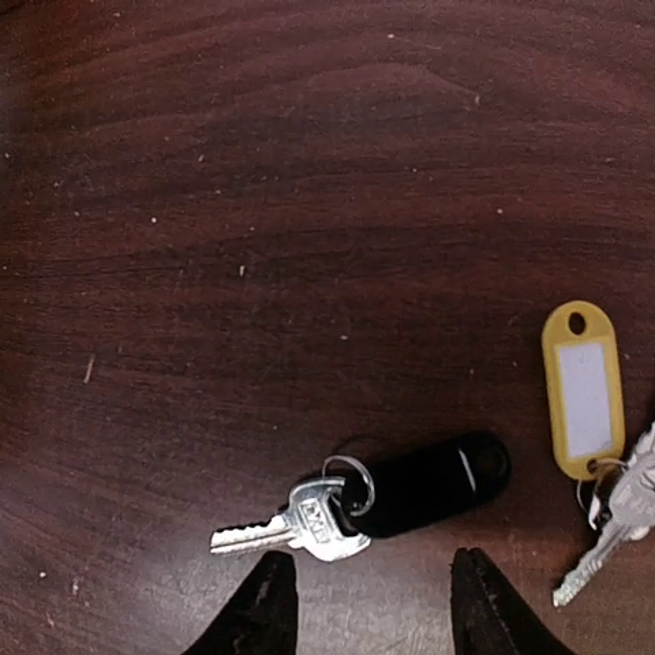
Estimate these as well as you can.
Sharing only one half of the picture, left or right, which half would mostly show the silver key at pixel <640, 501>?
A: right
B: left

A

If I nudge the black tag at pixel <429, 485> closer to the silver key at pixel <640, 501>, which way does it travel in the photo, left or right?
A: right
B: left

A

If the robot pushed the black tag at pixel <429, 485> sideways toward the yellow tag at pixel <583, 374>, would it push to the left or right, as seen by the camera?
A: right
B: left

A

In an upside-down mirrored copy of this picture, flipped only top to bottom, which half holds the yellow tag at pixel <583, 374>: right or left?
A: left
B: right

B

